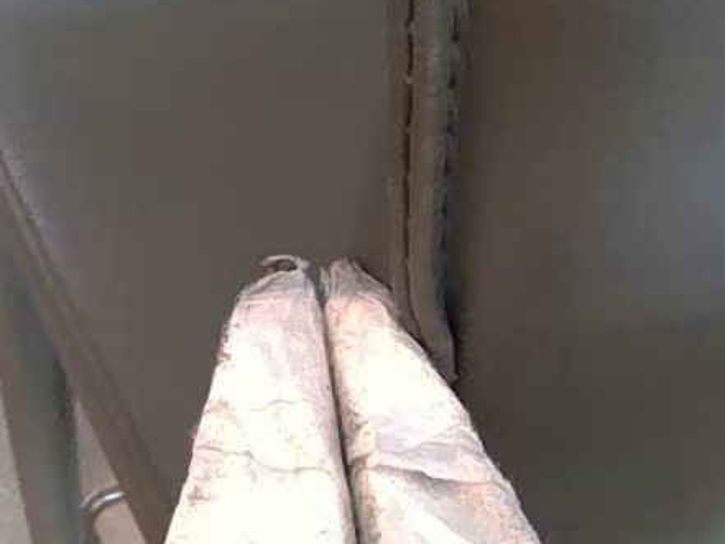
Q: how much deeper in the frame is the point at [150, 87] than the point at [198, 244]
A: The gap is 6.9 cm.
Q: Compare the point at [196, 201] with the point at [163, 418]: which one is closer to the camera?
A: Should be the point at [163, 418].
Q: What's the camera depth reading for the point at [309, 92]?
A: Its depth is about 43.2 cm.
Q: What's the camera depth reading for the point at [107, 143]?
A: It's about 39.2 cm away.
